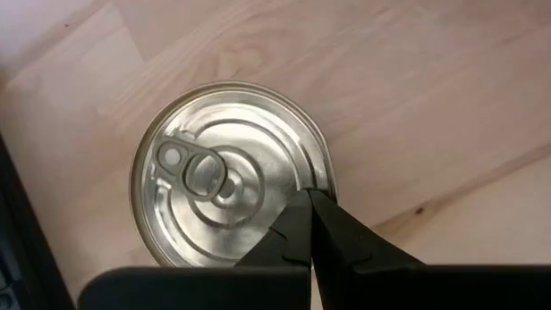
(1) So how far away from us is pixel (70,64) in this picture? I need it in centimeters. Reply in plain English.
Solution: In this image, the depth of pixel (70,64) is roughly 18.4 cm.
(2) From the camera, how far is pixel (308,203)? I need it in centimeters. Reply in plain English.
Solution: Pixel (308,203) is at a depth of 9.1 cm.
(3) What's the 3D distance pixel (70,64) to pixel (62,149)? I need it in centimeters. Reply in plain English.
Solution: The estimated distance from pixel (62,149) to pixel (70,64) is 5.5 cm.
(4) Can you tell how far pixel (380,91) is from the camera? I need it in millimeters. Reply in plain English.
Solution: The estimated depth of pixel (380,91) from the camera is 137 mm.
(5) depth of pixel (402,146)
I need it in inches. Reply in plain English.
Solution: Looking through the camera, pixel (402,146) is about 5.3 in away.
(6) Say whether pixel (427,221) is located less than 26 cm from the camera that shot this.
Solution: Yes
